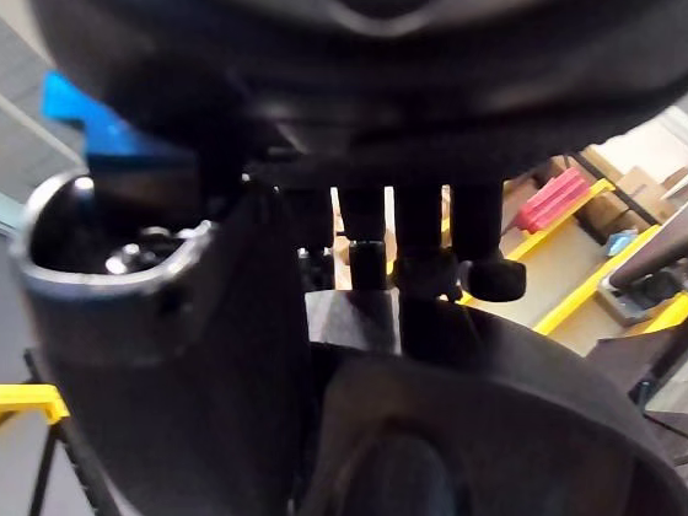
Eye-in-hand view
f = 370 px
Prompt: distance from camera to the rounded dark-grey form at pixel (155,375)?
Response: About 4.8 cm.

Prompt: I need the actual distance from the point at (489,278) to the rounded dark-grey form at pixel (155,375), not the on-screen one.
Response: About 10.0 cm.

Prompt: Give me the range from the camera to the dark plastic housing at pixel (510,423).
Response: About 7.9 cm.

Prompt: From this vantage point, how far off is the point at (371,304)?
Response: About 9.8 cm.

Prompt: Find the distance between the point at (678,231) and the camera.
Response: About 116.7 cm.

